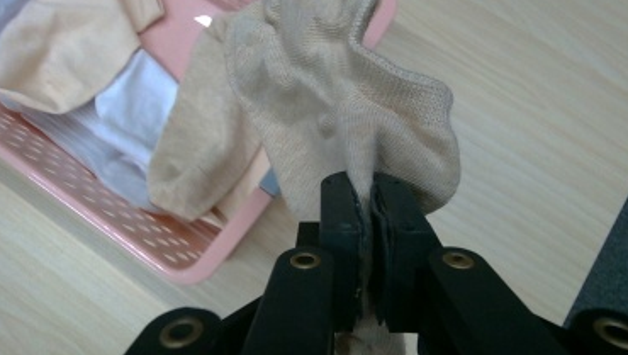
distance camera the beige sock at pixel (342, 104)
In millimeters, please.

~113 millimeters

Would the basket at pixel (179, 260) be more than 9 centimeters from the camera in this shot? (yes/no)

yes

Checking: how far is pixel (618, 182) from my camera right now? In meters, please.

~0.280 meters

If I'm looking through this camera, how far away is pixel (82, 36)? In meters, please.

~0.292 meters

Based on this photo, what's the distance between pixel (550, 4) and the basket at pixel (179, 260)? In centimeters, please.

~36.0 centimeters

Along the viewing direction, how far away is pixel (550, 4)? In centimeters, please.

~31.2 centimeters

